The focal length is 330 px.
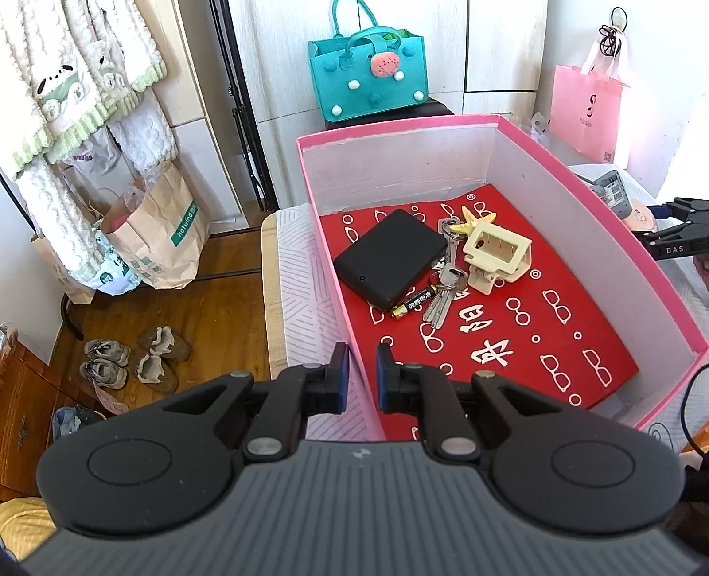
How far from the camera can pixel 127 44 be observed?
55.4 centimetres

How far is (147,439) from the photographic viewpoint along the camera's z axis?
53 mm

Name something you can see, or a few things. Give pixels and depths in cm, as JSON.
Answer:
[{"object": "pink box", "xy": [576, 195], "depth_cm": 22.6}, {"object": "cream clip", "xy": [496, 252], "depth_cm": 26.7}, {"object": "black case", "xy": [390, 259], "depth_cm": 27.3}, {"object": "battery", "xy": [411, 304], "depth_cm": 25.7}]

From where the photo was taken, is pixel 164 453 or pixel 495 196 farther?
pixel 495 196

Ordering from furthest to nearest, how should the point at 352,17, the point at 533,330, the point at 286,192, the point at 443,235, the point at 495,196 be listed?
the point at 286,192
the point at 352,17
the point at 495,196
the point at 443,235
the point at 533,330

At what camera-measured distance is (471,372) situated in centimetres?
21.8

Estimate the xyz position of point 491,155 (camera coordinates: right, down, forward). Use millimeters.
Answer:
(142, -128, 319)

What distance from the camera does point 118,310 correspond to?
114.1 cm

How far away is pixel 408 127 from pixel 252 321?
36.91 inches

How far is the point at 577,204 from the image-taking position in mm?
227

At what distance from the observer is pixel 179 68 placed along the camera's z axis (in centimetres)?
78.7

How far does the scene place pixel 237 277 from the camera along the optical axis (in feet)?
3.961

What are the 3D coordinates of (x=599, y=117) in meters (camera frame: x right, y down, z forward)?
(0.712, -0.465, 0.704)

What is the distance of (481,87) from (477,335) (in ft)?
3.611

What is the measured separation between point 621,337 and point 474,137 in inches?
9.25

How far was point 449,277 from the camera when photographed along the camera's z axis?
0.273 m

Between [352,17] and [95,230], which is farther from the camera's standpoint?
[95,230]

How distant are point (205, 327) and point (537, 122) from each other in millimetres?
1469
